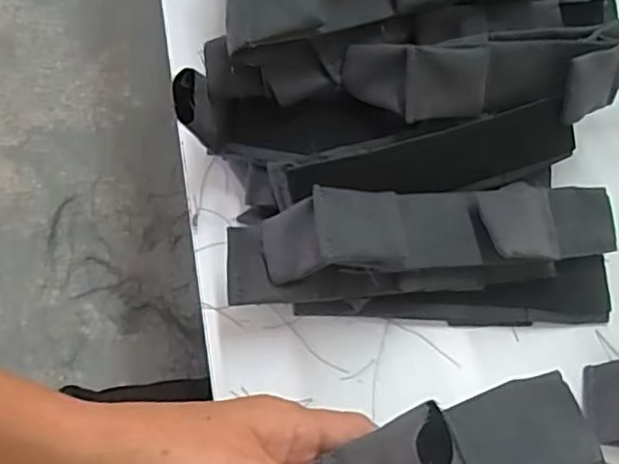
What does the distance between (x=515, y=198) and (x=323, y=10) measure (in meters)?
0.16

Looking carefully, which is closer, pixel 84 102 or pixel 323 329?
pixel 323 329

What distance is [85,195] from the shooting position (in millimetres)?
1369

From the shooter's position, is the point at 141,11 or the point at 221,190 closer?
the point at 221,190

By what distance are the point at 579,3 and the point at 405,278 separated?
227 millimetres

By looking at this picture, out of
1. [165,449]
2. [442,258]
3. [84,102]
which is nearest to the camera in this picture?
[165,449]

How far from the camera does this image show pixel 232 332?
16.23 inches

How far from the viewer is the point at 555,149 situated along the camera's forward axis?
39.8 cm

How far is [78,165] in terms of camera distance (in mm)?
1405

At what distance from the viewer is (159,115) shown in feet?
4.64

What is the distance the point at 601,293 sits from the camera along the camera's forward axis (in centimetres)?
39.9

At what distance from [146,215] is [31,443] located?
1.13 meters

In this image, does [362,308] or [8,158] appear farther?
[8,158]

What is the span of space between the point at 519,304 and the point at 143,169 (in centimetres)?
109.8

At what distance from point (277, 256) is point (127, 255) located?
0.99 metres

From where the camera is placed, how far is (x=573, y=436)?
264mm

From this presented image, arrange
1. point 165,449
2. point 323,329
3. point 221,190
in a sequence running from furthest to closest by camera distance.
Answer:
point 221,190, point 323,329, point 165,449

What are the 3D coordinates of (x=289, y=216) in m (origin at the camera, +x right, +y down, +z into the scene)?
(-0.011, -0.010, 0.373)

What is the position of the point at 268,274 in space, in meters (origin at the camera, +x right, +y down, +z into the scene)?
(-0.023, 0.023, 0.377)

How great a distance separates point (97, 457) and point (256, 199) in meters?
0.22

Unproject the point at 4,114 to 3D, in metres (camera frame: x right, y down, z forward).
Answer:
(-0.693, -0.271, 1.486)

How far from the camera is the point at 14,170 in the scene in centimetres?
142.2

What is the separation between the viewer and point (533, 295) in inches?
15.62
